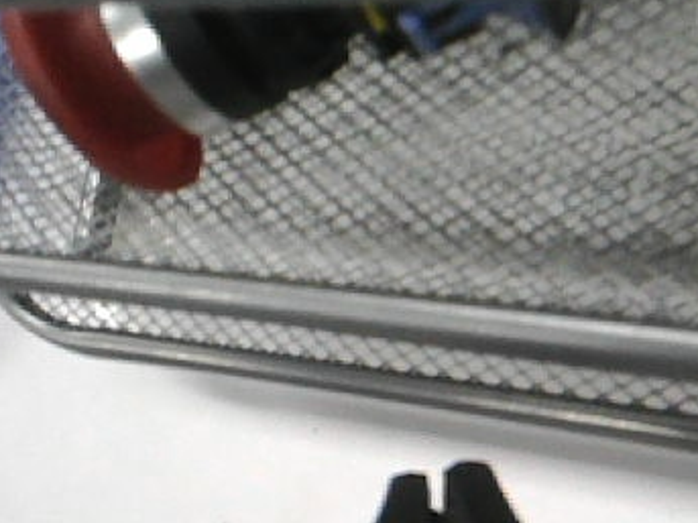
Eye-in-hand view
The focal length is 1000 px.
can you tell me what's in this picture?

it's a close-up of a silver wire mesh basket on a white surface, with a red, silver and black object and something blue partly in view at the top, and dark gripper tips at the bottom.

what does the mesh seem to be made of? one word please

metal

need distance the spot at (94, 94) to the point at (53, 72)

roughly 0.006 meters

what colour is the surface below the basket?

the surface is white.

